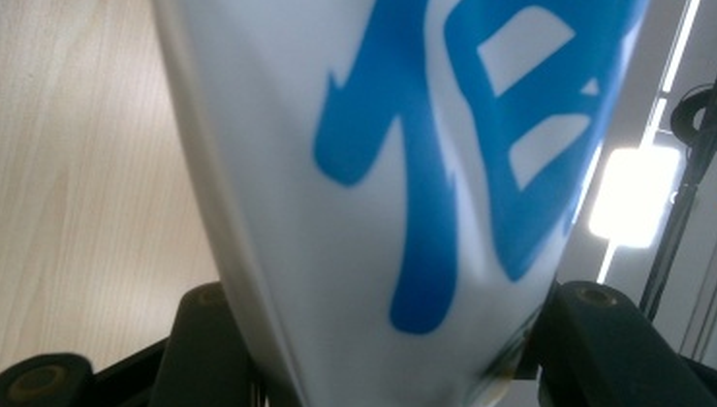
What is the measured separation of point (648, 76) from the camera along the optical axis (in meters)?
2.399

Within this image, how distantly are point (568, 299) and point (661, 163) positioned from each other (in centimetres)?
289.9

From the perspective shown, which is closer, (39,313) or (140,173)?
(39,313)

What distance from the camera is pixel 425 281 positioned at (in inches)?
2.50

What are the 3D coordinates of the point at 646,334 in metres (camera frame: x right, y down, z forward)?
(0.044, 0.020, 0.066)

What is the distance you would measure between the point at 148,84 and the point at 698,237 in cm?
303.6

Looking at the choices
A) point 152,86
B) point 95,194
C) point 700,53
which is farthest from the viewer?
point 700,53

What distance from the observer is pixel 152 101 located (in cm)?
25.0

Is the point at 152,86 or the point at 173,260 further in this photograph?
the point at 173,260

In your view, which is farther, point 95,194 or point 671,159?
point 671,159

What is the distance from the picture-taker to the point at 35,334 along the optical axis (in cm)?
19.4

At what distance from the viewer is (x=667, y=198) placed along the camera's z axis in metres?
2.439

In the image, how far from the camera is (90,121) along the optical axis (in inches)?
7.71

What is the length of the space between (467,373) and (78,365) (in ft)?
0.197

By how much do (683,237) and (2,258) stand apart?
305.1 cm

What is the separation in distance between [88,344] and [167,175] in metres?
0.120

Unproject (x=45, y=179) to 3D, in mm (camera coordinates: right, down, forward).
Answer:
(-135, -10, 175)

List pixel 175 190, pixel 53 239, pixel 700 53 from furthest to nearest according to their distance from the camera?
pixel 700 53, pixel 175 190, pixel 53 239

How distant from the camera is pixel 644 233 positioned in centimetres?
248.9

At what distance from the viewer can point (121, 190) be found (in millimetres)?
240

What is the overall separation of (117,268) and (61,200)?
3.27 inches

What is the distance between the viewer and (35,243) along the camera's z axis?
17.8 cm

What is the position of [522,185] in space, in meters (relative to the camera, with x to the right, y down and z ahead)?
(0.025, -0.003, 0.066)
